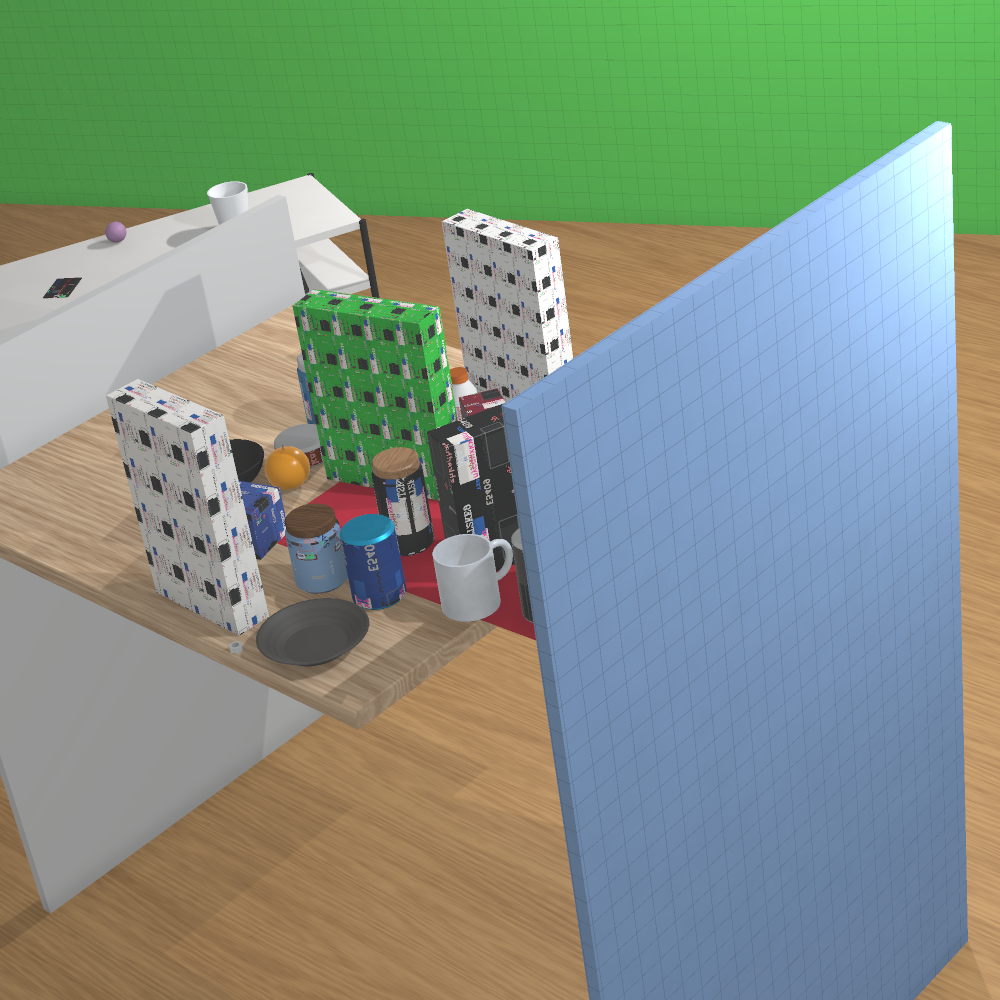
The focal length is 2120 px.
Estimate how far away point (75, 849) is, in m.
3.644
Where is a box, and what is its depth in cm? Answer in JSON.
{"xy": [374, 379], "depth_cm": 299.3}
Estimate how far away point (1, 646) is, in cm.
340.4
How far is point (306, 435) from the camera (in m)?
3.199
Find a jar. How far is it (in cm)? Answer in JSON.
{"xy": [403, 498], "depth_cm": 288.5}
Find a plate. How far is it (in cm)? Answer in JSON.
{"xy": [312, 631], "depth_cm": 280.4}
